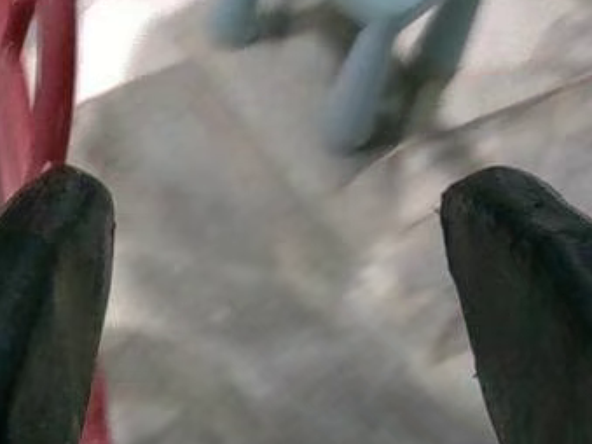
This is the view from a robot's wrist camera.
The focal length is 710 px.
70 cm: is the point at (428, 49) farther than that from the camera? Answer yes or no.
Yes.
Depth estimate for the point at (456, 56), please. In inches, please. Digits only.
45.7
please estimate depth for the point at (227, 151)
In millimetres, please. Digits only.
1058
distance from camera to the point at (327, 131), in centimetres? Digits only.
107.5
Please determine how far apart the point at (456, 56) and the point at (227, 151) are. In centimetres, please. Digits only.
41.0
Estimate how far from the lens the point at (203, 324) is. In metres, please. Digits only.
0.940
